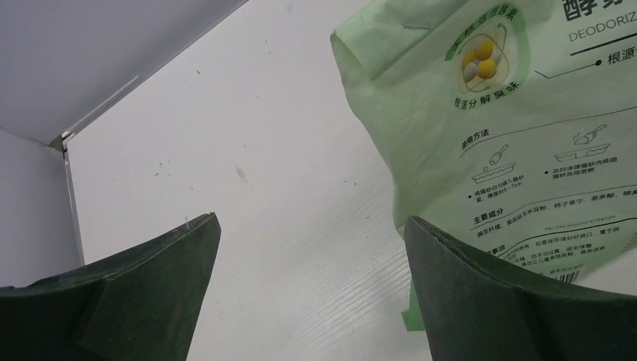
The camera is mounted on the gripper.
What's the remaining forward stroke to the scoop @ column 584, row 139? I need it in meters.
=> 0.043 m.
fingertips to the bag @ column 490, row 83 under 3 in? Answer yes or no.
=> No.
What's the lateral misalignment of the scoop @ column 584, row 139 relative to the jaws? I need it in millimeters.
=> 139 mm to the right.
